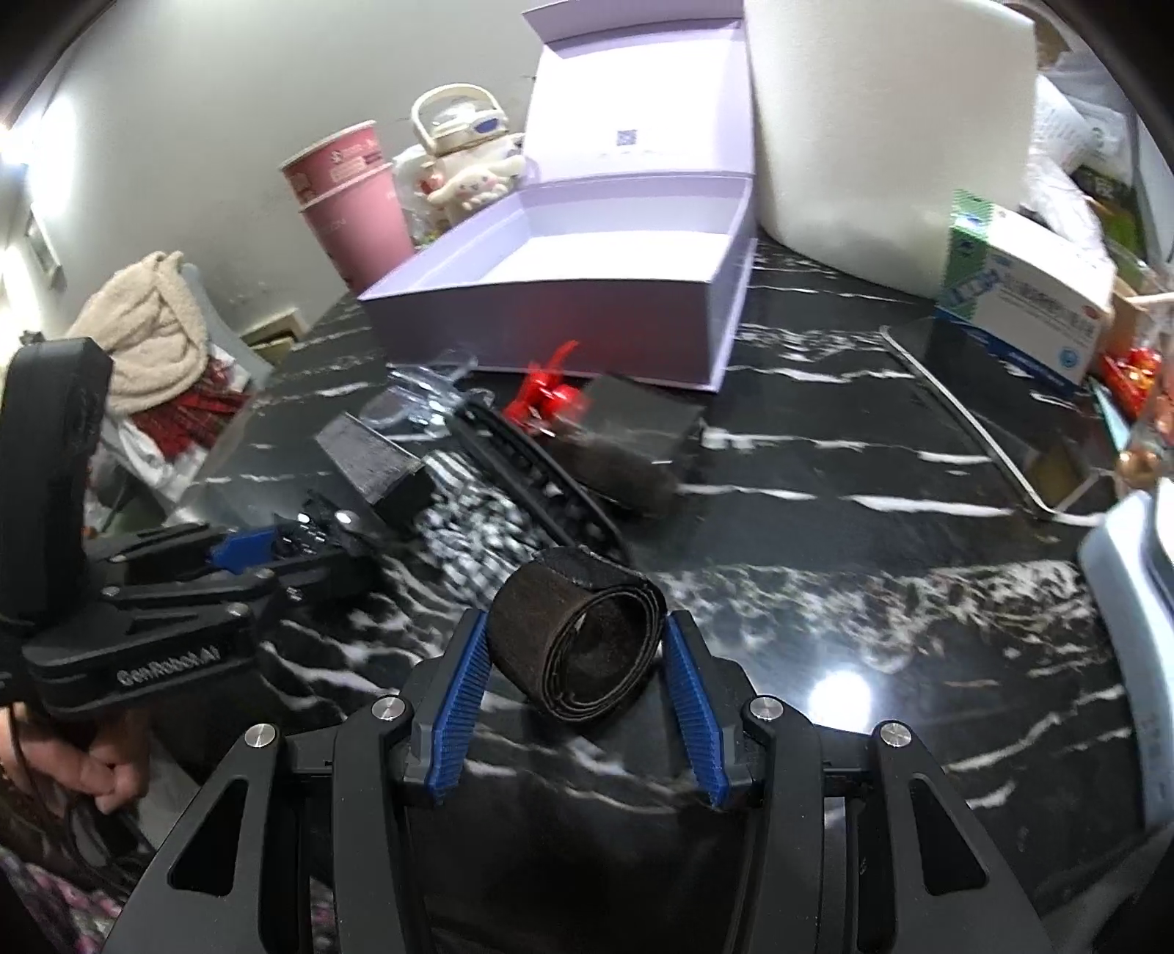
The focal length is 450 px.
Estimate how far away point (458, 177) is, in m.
0.339
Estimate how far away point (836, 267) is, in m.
0.265
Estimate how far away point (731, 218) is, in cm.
30.9
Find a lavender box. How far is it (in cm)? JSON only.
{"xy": [621, 246], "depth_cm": 33.4}
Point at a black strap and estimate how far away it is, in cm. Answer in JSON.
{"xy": [572, 634], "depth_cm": 10.5}
